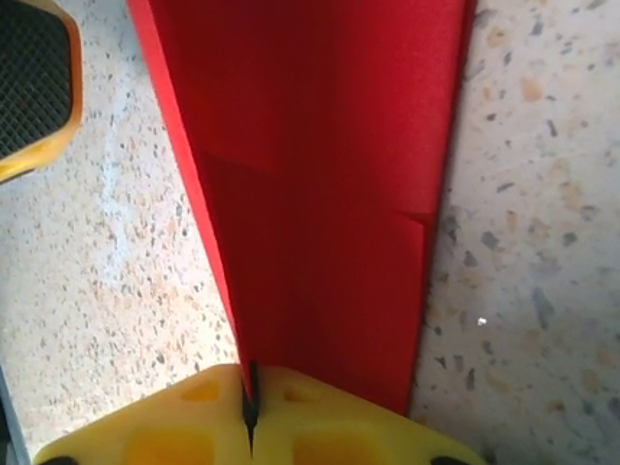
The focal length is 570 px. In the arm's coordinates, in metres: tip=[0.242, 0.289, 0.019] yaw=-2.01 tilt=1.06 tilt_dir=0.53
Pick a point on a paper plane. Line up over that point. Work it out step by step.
Paper plane: pixel (330, 51)
Where the gripper would land: (314, 382)
Offset right in the image ≈ 0.013 m
Offset up in the image ≈ 0.056 m
Image right, in the arm's axes = (cos(yaw), sin(yaw)) = (cos(-2.01), sin(-2.01)) = (-0.425, -0.905)
Image up, in the arm's axes = (-sin(yaw), cos(yaw)) = (0.905, -0.425)
Move = offset right × image right + offset up × image up = 0.013 × (-0.425, -0.905) + 0.056 × (0.905, -0.425) = (0.045, -0.036) m
New position = tip + move = (0.242, 0.289) + (0.045, -0.036) = (0.287, 0.253) m
Length of the move = √(0.045² + (-0.036)²) = 0.058 m
Lined up already (within 0.02 m)? 0.058 ≥ 0.02, so no
